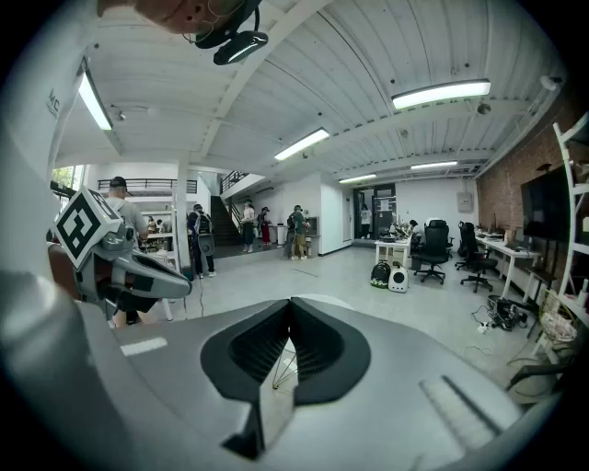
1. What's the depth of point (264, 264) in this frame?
Approximately 11.8 ft.
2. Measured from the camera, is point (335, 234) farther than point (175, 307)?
yes
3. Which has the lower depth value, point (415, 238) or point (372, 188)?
The closer one is point (415, 238).
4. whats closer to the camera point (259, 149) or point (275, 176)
Point (259, 149) is in front.
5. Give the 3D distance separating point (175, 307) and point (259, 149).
approx 10.7 ft
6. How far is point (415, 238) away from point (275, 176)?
About 15.1 ft.
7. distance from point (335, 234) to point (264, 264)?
They're about 8.5 ft apart.
